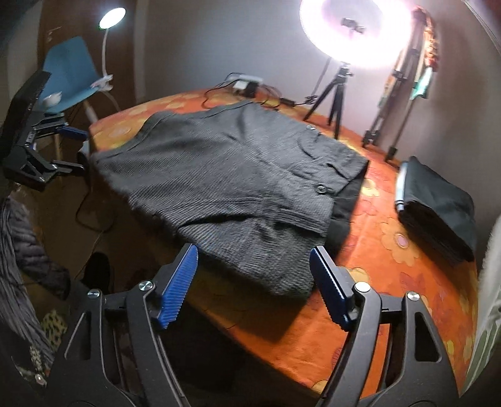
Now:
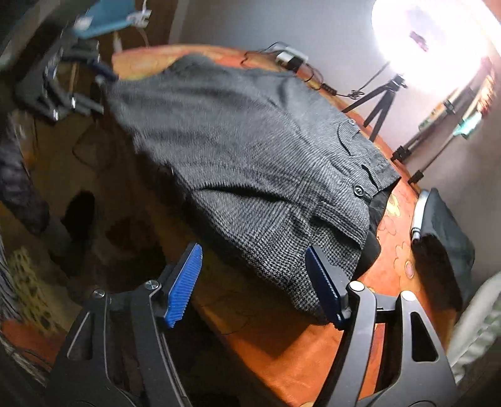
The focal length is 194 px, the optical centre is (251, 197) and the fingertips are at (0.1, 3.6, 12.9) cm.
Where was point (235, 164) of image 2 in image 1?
[208, 200]
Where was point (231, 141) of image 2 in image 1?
[202, 182]
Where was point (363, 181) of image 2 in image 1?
[326, 178]
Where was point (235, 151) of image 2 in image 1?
[207, 189]
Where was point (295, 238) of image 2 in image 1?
[263, 243]
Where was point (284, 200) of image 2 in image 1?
[250, 216]
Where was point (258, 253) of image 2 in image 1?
[233, 259]
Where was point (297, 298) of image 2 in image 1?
[272, 287]
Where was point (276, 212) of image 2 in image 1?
[245, 227]
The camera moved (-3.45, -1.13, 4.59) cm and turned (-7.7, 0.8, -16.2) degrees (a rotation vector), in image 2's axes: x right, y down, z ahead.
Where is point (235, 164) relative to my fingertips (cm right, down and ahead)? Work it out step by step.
Same point in image 1: (208, 200)
Lens distortion: small
Corrected for the turn = (208, 200) rotated by (7.7, -0.8, 16.2) degrees = (209, 161)
Parallax in x = 209 − 235 = -26 px
Pixels from centre = 209 − 251 = -42 px
Depth = (focal length × move right − pixels from centre × move ahead) / parallax = (194 × (-3.45) − (-42) × 4.59) / (-26) = (-669.3 − (-192.78)) / (-26) = -476.52 / (-26) = 18.3 cm
Right of the camera = (x − centre x) × depth / focal length = (235 − 251) × 18.3 / 194 = -1.5 cm
Down from the camera = (y − centre y) × depth / focal length = (164 − 197) × 18.3 / 194 = -3.1 cm
From the fingertips = (right, down, depth) − fingertips = (-1.5, -3.1, 18.3) − (0.1, 3.6, 12.9) = (-1.6, -6.7, 5.4) cm
Would the fingertips close on that exact spot? no
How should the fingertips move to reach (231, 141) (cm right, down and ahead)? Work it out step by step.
Same point in image 1: (202, 182)
Lens distortion: small
Corrected for the turn = (202, 182) rotated by (7.7, -0.8, 16.2) degrees = (208, 142)
Parallax in x = 208 − 231 = -23 px
Pixels from centre = 208 − 251 = -43 px
Depth = (focal length × move right − pixels from centre × move ahead) / parallax = (194 × (-3.45) − (-43) × 4.59) / (-23) = (-669.3 − (-197.37)) / (-23) = -471.93 / (-23) = 20.5 cm
Right of the camera ≈ -2.2 cm
Down from the camera ≈ -6.1 cm
From the fingertips = (right, down, depth) − fingertips = (-2.2, -6.1, 20.5) − (0.1, 3.6, 12.9) = (-2.3, -9.7, 7.6) cm
Would the fingertips close on that exact spot? no
